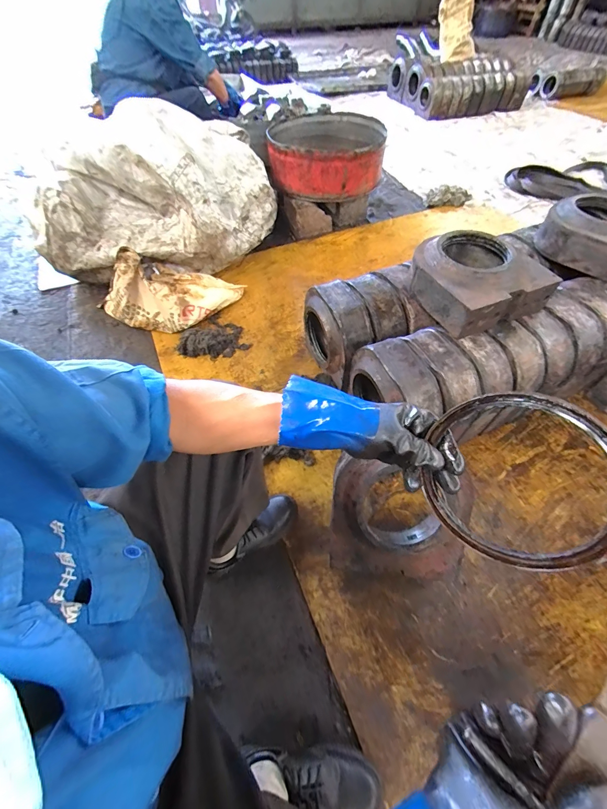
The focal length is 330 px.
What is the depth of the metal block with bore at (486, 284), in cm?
87.0
